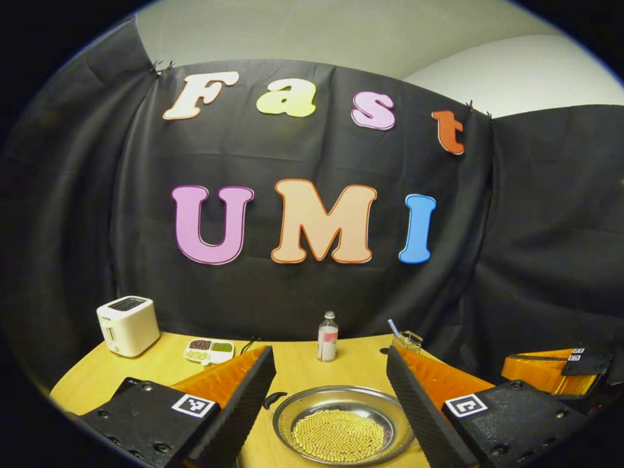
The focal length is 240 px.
Query: Find the depth of the small black handle at (272, 399). Give it in centimetres. No need to be exact. Digits only.
Result: 41
Query: Find the depth of the spot at pixel (323, 183). Give it in centimetres. No need to be exact. Digits only.
Result: 77
Query: What's the range from the camera to the spot at pixel (480, 125), in centimetres? No need to be exact. Digits only.
Result: 78
